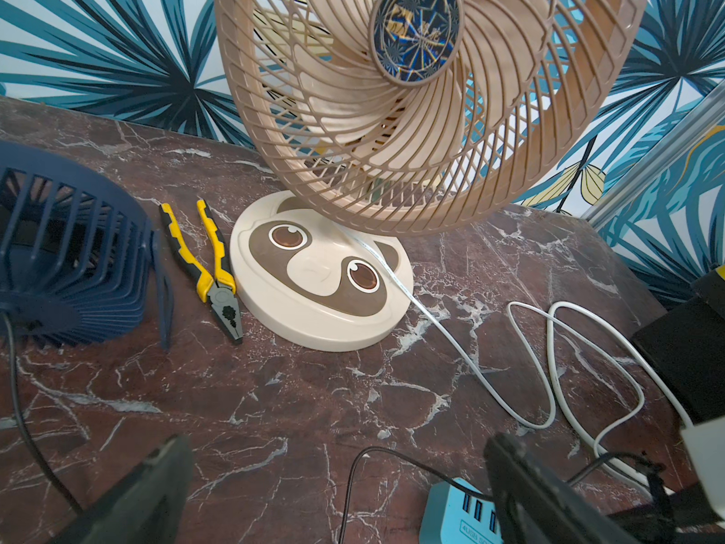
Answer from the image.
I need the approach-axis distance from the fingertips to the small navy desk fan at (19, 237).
The approach depth from the fingertips to the small navy desk fan at (19, 237) is about 8.5 cm.
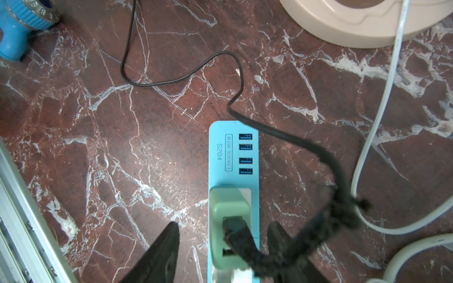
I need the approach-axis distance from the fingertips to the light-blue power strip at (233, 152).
The approach depth from the fingertips to the light-blue power strip at (233, 152) is about 7.2 cm.
